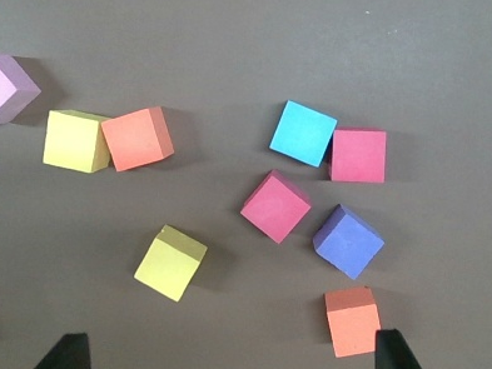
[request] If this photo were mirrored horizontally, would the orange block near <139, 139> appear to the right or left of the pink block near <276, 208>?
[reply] right
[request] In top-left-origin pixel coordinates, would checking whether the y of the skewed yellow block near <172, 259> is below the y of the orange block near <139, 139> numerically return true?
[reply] no
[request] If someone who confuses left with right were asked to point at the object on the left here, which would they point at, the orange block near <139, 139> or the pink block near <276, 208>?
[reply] the pink block
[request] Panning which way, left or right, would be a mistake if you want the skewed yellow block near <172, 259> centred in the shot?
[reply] right
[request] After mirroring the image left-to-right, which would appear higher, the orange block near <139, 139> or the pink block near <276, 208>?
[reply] the orange block
